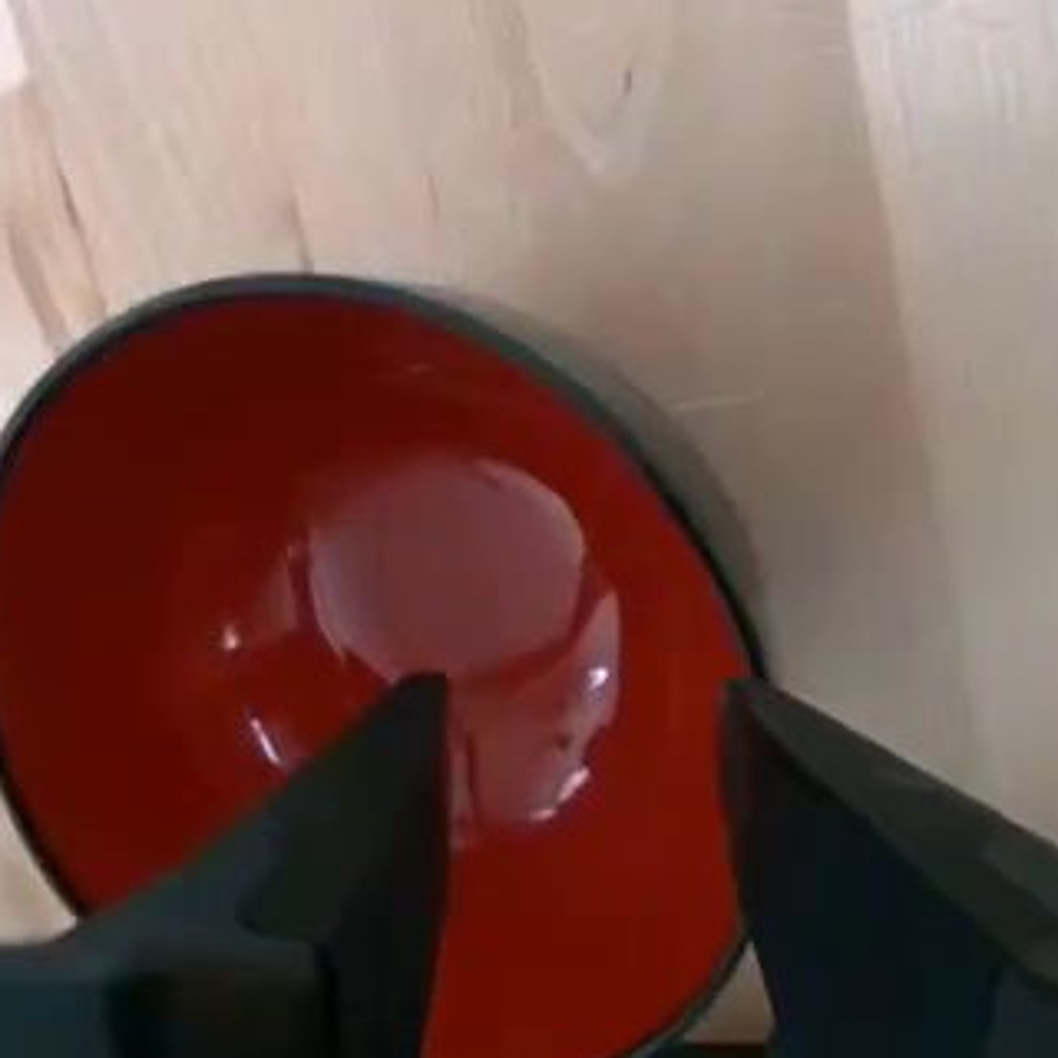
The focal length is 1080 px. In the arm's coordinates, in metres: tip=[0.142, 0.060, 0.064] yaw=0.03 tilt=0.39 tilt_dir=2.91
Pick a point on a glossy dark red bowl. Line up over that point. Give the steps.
Glossy dark red bowl: pixel (319, 504)
Spot straight below the gripper: (728, 554)
Gap right in the image ≈ -0.068 m
Gap up in the image ≈ 0.006 m
Image right, in the arm's axes = (cos(yaw), sin(yaw)) = (cos(0.03), sin(0.03)) = (1.000, 0.030)
Image up, in the arm's axes = (-sin(yaw), cos(yaw)) = (-0.030, 1.000)
Move = gap right × image right + gap up × image up = -0.068 × (1.000, 0.030) + 0.006 × (-0.030, 1.000) = (-0.068, 0.004) m
Goal = tip + move = (0.142, 0.060) + (-0.068, 0.004) = (0.074, 0.064) m
Length of the move = √((-0.068)² + 0.004²) = 0.068 m
Lined up before moving (within 0.02 m)? 0.068 ≥ 0.02, so no
